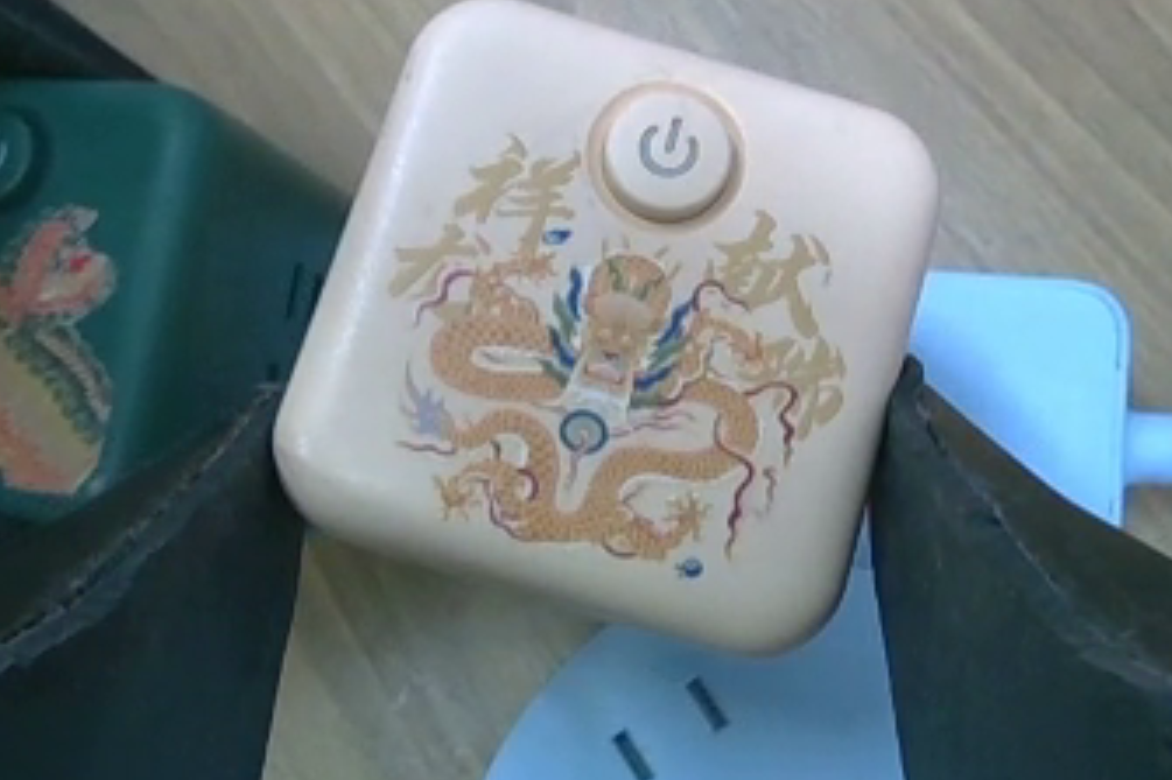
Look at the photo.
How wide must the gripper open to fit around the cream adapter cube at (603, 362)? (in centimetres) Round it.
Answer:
5 cm
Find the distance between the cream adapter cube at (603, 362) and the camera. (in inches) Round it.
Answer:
5 in
